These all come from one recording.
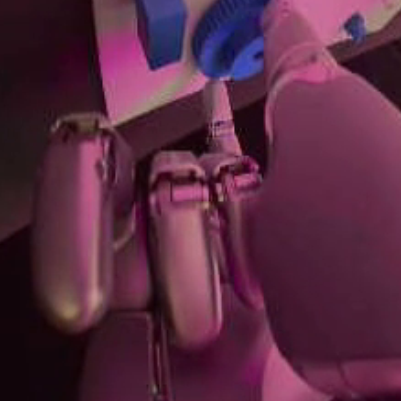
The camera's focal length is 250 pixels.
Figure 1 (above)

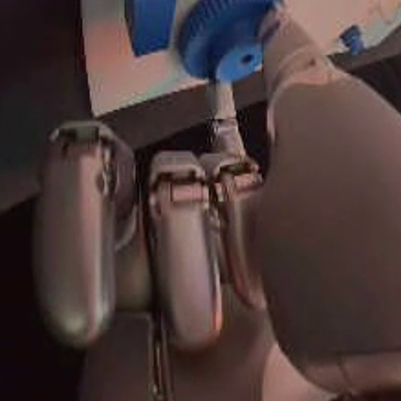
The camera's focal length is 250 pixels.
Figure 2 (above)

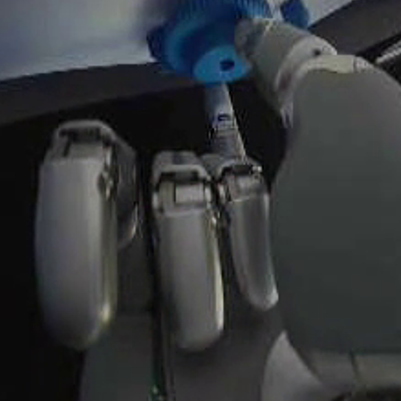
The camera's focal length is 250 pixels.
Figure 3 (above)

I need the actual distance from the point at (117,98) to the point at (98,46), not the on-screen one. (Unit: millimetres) 140 mm
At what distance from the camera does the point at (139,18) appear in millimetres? 127 mm
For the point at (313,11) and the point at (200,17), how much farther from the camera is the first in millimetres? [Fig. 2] 41 mm
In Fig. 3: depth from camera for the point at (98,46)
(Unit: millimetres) 139 mm
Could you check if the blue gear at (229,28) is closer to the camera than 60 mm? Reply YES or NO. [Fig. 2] NO
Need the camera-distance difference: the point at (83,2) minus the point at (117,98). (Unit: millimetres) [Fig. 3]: -178 mm
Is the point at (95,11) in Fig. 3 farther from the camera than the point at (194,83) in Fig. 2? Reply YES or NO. NO
